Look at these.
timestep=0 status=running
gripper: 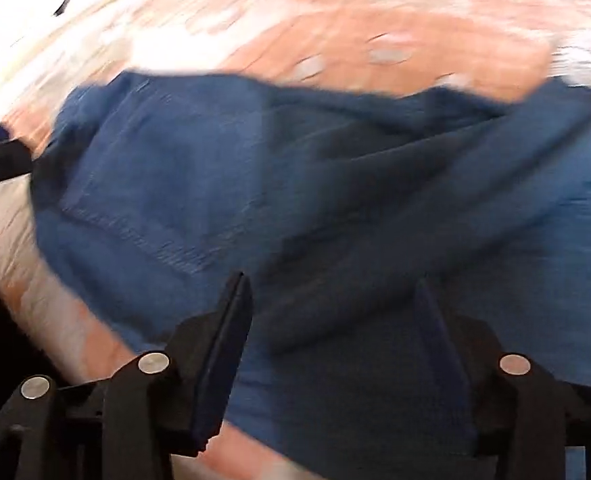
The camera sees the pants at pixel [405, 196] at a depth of 0.186 metres.
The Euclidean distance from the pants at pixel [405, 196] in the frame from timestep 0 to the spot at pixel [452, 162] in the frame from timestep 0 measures 0.027 metres.
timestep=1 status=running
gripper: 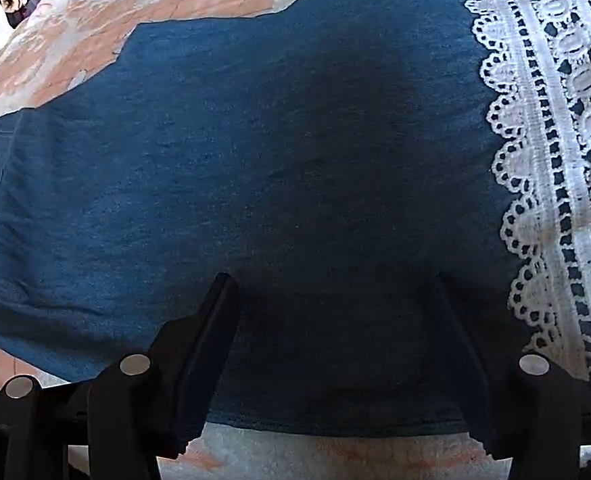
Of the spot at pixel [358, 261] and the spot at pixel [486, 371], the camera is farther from the spot at pixel [358, 261].
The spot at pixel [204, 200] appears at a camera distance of 0.161 metres.
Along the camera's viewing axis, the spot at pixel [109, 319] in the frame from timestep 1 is 0.151 metres out.
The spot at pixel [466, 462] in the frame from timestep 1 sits 0.097 metres from the camera.
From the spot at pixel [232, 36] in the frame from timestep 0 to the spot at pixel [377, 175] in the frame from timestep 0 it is 0.273 metres.
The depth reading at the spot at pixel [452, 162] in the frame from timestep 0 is 0.181 metres.
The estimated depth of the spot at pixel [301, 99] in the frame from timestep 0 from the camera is 0.255 metres.
